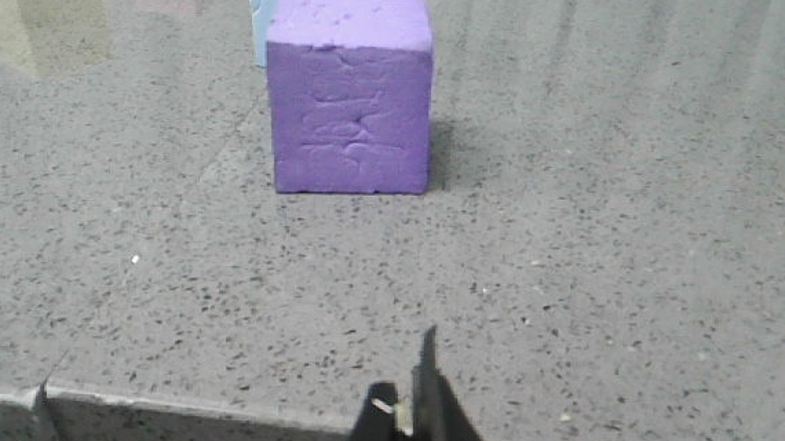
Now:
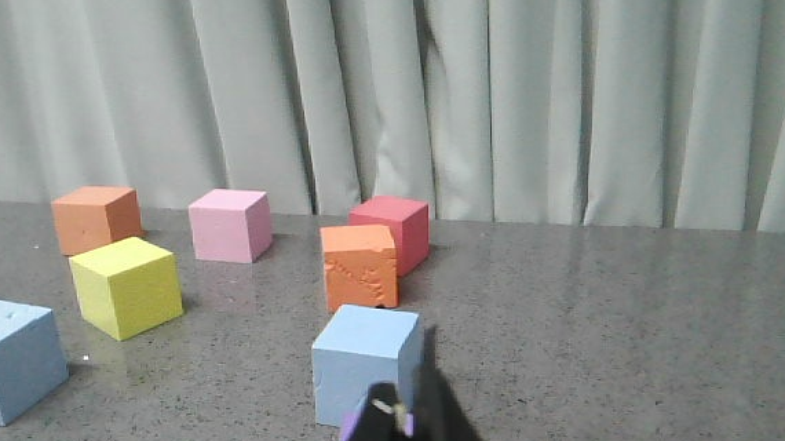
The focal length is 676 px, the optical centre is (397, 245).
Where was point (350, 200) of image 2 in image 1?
out of view
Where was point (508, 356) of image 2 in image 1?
[497, 25]
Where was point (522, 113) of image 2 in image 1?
out of view
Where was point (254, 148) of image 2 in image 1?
out of view
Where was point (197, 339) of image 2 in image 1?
out of view
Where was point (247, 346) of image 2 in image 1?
[175, 6]
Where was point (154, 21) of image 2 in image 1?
out of view
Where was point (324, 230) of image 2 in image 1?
out of view
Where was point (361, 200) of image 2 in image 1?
out of view
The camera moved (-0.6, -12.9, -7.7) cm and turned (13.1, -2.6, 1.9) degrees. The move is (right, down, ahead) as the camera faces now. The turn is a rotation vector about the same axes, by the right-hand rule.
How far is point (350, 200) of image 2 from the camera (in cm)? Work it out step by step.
Match in image 1: out of view, so can't triangulate
Depth ~ 83.2 cm
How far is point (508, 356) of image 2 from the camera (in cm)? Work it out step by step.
Match in image 1: (497, 25)
Lens distortion: small
With the camera's turn undone = (497, 25) rotated by (-13.1, 2.6, -1.9) degrees = (519, 182)
Shift in y = 182 - 356 = -174 px
Pixels from centre = 182 - 245 = -63 px
Depth = (focal length * move down - pixels from centre * move ahead) / shift = (676 * (-12.9) - (-63) * (-7.7)) / (-174) = (-8720.4 - 485.1) / (-174) = -9205.5 / (-174) = 52.9 cm
